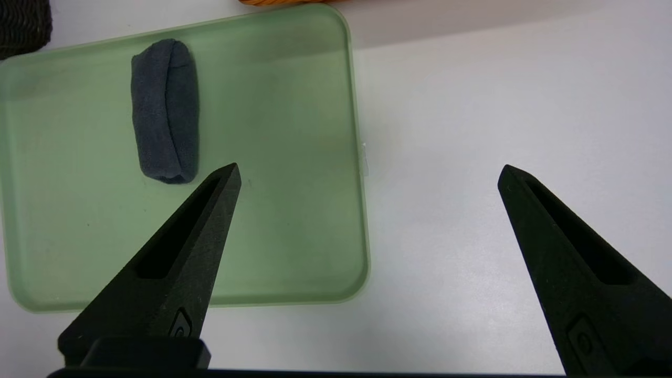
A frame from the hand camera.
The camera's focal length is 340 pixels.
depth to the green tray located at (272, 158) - 32 centimeters.
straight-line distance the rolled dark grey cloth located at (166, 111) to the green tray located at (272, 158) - 10 centimeters.
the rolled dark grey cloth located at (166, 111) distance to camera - 29 centimeters.
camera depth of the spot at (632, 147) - 28 centimeters.
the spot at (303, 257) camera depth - 32 centimeters.
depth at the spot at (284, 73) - 32 centimeters.
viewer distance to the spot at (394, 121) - 31 centimeters.
